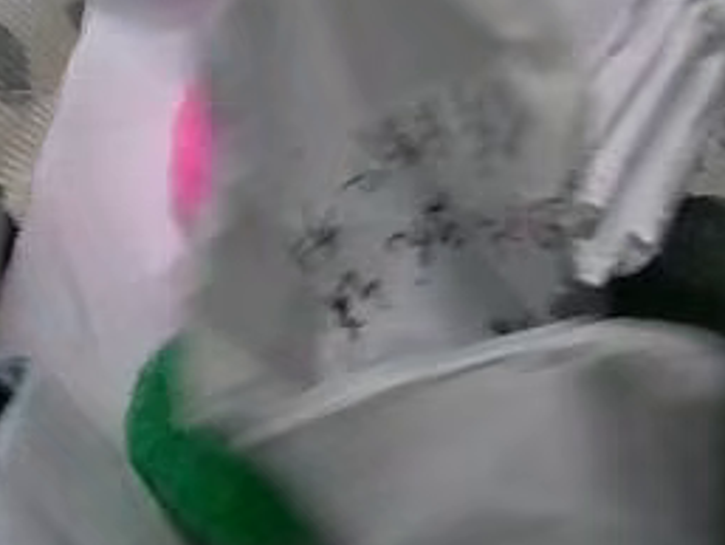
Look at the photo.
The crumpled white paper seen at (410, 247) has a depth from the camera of 0.083 m.
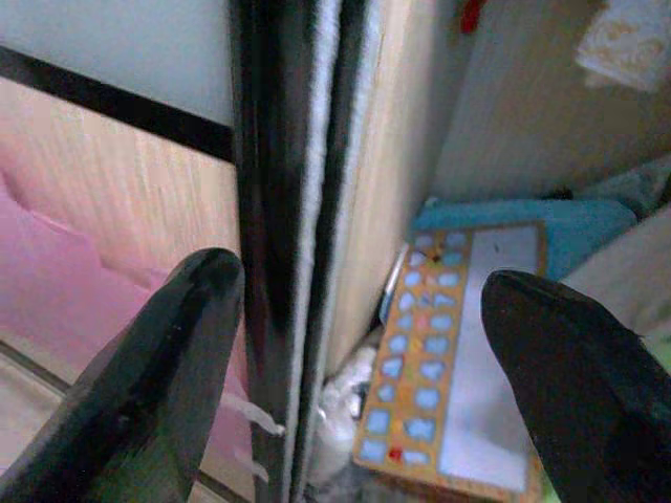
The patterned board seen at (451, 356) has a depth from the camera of 0.568 m.
